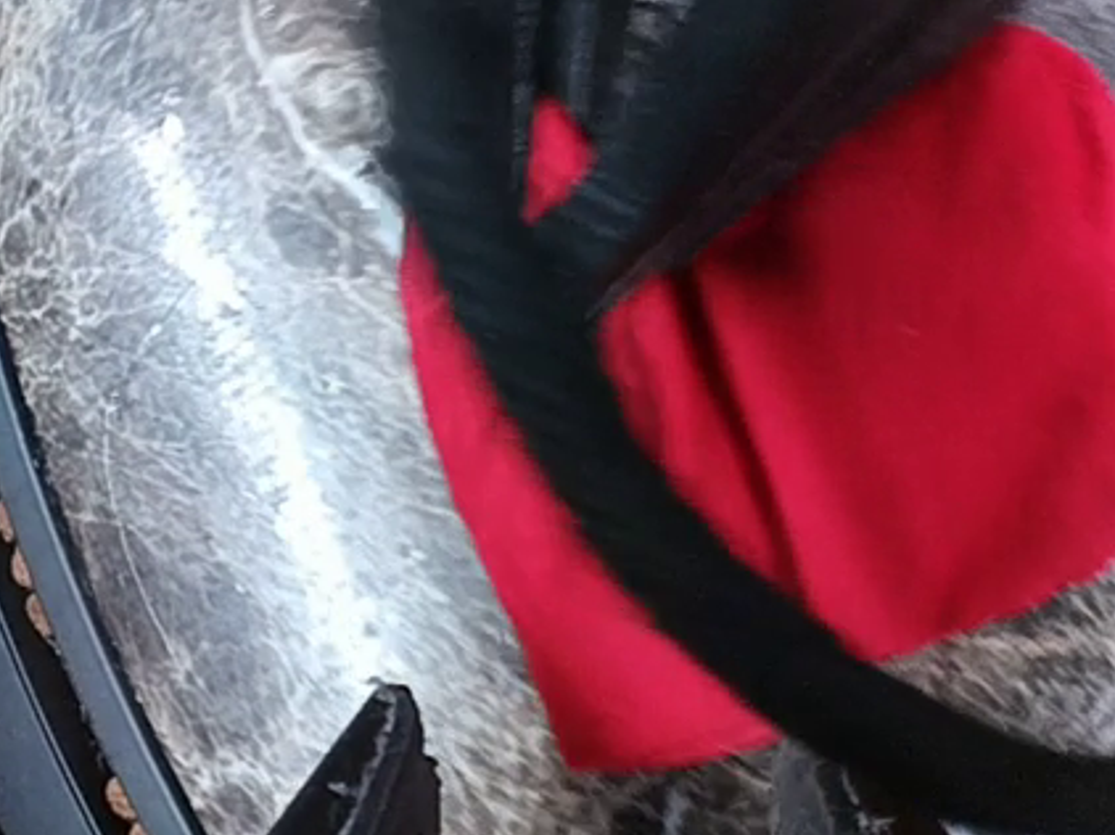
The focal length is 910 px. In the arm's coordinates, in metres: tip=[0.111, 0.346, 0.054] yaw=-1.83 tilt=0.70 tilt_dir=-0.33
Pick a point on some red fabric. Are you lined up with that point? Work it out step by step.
Red fabric: at (902, 384)
Going straight down, the gripper lands at: (596, 684)
Error right in the image: about 0.042 m
Error up in the image: about 0.039 m
Image right, in the arm's axes = (cos(yaw), sin(yaw)) = (cos(-1.83), sin(-1.83)) = (-0.256, -0.967)
Image up, in the arm's axes = (-sin(yaw), cos(yaw)) = (0.967, -0.256)
Move = error right * image right + error up * image up = 0.042 * (-0.256, -0.967) + 0.039 * (0.967, -0.256) = (0.027, -0.051) m
New position = tip + move = (0.111, 0.346) + (0.027, -0.051) = (0.138, 0.295) m
Distance to move = sqrt(0.027^2 + (-0.051)^2) = 0.058 m
Lined up (within 0.02 m)? 0.058 >= 0.02, so no
